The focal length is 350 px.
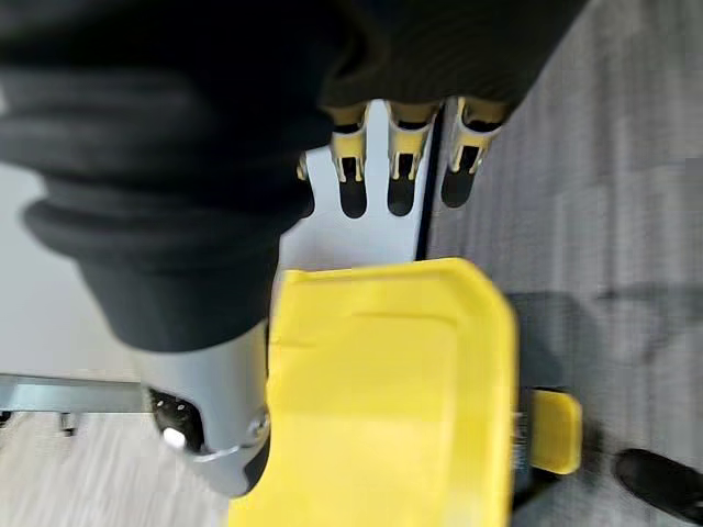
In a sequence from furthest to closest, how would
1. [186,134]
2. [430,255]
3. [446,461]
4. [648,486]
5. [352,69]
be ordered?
1. [430,255]
2. [648,486]
3. [446,461]
4. [352,69]
5. [186,134]

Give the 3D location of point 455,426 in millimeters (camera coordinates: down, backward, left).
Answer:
(116, -272, -93)

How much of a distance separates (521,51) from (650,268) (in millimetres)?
648

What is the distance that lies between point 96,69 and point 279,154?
0.079ft

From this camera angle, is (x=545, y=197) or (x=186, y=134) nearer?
(x=186, y=134)

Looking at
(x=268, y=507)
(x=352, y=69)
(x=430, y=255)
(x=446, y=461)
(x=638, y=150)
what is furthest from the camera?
(x=430, y=255)

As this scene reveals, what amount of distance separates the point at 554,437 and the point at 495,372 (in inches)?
14.25

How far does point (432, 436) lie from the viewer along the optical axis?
282 mm

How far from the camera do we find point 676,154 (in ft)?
1.784

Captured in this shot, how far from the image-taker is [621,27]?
639 millimetres

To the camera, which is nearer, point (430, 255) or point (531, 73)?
point (531, 73)

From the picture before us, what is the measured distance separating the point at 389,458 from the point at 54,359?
0.320 metres

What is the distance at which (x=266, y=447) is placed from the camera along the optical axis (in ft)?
0.253

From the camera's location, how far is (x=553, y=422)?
1.712ft

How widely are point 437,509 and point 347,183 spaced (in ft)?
0.841

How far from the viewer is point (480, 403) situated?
264 mm

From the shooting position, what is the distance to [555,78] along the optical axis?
0.697 metres

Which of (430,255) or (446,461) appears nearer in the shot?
(446,461)

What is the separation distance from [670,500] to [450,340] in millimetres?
439

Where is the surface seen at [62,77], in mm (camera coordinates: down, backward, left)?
(-23, -40, 32)

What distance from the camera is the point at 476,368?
10.78 inches

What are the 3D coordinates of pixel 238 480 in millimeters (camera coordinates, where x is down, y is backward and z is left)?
(43, -75, 21)

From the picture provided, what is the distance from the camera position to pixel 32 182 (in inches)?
12.39
